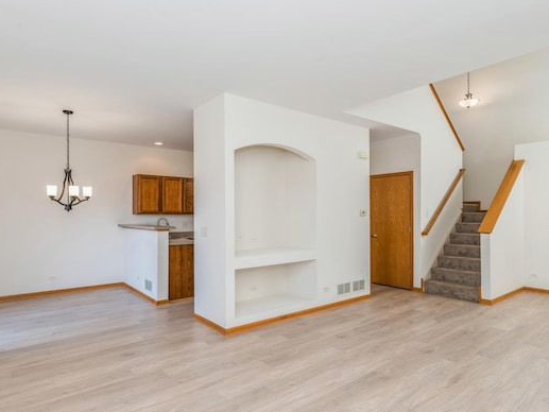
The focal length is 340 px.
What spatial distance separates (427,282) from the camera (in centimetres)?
597

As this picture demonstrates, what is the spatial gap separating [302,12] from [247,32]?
0.47 m

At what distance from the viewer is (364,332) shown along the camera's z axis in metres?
4.06

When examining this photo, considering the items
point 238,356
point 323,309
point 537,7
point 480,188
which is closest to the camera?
point 537,7

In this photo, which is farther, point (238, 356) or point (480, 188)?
point (480, 188)

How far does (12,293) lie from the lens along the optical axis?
5451 millimetres

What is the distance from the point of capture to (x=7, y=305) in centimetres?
511

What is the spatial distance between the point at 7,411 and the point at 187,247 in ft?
11.0

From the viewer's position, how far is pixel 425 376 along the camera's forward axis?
2980 millimetres

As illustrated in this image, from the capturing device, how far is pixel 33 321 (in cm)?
437

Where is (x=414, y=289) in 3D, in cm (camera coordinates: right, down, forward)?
(250, 150, 613)

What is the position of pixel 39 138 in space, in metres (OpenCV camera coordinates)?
(-4.17, -1.19, 5.80)

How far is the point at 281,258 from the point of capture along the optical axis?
15.2 feet

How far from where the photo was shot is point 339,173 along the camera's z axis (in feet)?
17.5

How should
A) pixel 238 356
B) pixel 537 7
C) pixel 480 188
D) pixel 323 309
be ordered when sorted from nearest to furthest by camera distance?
pixel 537 7 < pixel 238 356 < pixel 323 309 < pixel 480 188

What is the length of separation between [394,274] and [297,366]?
3.92 meters

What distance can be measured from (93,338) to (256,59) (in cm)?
356

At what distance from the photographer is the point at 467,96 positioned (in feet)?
25.4

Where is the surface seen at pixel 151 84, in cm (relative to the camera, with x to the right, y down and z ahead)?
(-135, -133, 365)

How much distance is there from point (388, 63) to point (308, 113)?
1681 mm

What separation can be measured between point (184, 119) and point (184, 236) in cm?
263

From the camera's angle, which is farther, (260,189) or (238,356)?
(260,189)

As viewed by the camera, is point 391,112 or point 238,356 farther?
point 391,112
